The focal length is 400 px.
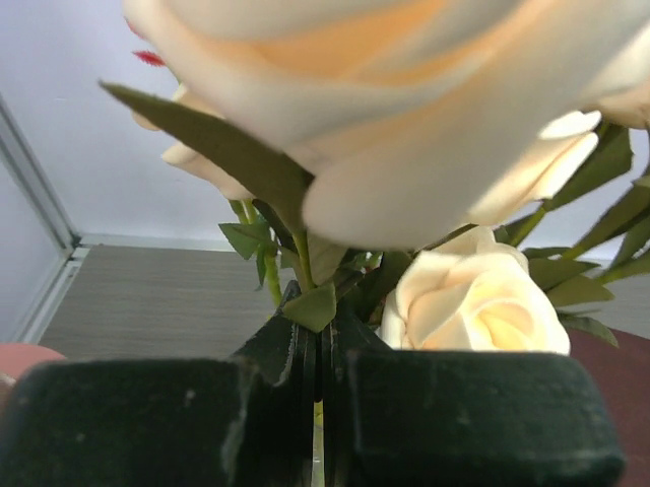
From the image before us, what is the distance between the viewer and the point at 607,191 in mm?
598

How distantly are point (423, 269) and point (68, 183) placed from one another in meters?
0.648

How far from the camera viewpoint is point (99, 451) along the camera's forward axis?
1.17 inches

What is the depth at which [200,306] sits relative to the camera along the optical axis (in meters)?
0.575

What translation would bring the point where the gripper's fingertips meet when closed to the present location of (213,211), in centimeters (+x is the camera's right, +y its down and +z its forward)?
(-17.6, -7.3, 48.9)

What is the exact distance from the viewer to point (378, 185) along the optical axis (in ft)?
0.243

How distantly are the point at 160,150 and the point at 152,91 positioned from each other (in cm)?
8.7

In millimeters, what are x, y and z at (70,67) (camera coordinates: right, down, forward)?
(-308, -215, 476)

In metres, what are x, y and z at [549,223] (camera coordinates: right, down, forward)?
(0.366, -0.036, 0.648)

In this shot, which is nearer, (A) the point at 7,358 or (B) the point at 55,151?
(A) the point at 7,358

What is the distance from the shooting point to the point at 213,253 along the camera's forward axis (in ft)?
2.126

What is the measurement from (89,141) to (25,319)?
26.6 centimetres

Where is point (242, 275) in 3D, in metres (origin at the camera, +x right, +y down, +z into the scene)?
(-0.130, 0.046, 0.619)

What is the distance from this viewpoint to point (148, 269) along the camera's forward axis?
616 millimetres

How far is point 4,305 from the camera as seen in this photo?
21.52 inches

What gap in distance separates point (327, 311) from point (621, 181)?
656 millimetres

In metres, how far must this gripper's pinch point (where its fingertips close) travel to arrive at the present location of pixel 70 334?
0.521

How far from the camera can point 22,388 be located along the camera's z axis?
0.033 m

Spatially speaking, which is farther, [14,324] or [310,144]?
[14,324]

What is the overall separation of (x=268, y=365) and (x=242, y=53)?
56 millimetres

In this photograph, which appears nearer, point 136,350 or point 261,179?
point 261,179

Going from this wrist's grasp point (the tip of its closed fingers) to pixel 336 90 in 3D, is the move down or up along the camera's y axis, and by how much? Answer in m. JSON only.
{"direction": "up", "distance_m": 0.044}

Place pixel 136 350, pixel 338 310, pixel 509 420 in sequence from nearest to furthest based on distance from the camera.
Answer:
pixel 509 420 → pixel 338 310 → pixel 136 350

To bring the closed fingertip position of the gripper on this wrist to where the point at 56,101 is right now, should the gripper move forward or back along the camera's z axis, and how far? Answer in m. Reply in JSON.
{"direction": "forward", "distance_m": 0.358}

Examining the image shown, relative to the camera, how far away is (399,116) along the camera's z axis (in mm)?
68

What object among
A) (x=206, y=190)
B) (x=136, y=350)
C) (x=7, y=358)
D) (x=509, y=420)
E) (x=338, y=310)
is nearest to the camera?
(x=509, y=420)

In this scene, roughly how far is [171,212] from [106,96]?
197 millimetres
